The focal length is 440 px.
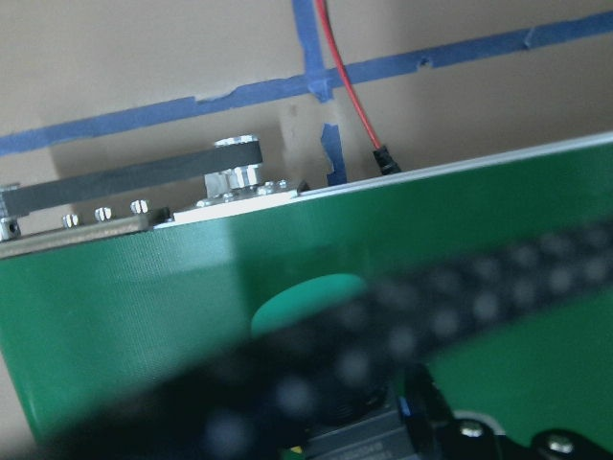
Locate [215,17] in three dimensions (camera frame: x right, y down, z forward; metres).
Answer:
(-0.046, -0.105, 0.218)

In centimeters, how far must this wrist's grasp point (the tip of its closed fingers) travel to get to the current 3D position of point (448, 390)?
4.9

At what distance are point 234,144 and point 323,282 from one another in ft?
0.233

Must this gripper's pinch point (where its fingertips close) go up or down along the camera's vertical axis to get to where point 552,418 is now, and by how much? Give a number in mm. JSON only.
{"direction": "down", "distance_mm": 20}

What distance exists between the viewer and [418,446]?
0.140 meters

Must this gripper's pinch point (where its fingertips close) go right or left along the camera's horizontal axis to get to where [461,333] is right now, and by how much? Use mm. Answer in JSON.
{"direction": "right", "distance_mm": 35}

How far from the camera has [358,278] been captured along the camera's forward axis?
16.5 centimetres

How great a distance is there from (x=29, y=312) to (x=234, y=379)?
0.317ft

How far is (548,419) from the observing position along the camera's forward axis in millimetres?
185

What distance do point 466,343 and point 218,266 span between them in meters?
0.094

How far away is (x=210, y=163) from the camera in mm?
186

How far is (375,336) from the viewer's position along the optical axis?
132 mm

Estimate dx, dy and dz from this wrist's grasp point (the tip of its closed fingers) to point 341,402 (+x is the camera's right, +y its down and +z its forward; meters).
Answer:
(-0.003, -0.008, -0.031)

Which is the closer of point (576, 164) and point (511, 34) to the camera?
point (576, 164)

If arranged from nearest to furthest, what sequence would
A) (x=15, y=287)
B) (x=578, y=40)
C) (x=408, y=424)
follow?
(x=408, y=424), (x=15, y=287), (x=578, y=40)

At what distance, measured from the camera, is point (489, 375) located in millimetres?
180

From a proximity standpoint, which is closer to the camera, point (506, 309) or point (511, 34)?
point (506, 309)

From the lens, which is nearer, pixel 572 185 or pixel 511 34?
pixel 572 185

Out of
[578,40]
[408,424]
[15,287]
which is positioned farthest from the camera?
[578,40]

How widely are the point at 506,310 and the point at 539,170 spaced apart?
0.166 ft

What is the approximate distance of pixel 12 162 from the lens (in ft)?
0.769

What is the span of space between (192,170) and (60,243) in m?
0.057

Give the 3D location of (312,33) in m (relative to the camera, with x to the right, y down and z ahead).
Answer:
(0.002, -0.097, 0.218)

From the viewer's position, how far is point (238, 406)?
130 millimetres

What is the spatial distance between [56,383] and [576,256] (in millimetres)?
202

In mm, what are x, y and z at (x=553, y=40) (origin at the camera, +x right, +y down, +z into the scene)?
(119, -93, 216)

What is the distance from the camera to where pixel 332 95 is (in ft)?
0.733
